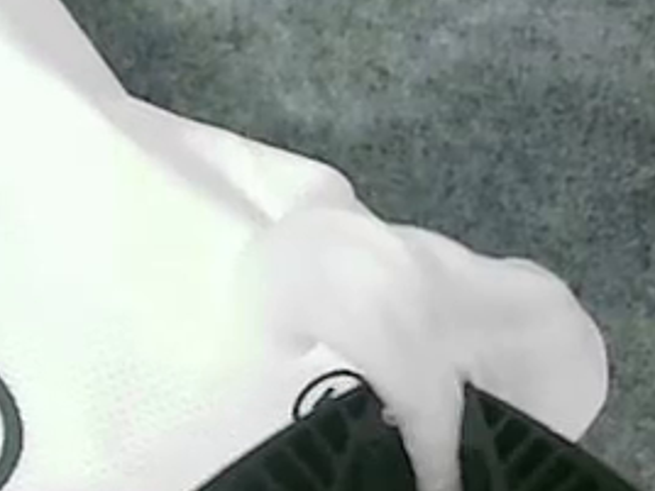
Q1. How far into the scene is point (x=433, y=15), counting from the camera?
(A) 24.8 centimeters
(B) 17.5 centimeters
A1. (B)

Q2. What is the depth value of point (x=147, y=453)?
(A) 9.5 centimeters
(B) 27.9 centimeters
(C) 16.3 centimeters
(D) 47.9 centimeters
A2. (C)

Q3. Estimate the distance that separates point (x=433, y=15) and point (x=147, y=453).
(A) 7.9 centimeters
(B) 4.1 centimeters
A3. (A)

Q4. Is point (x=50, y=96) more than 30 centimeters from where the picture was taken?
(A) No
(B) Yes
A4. (A)

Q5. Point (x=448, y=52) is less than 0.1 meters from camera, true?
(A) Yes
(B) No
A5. (B)

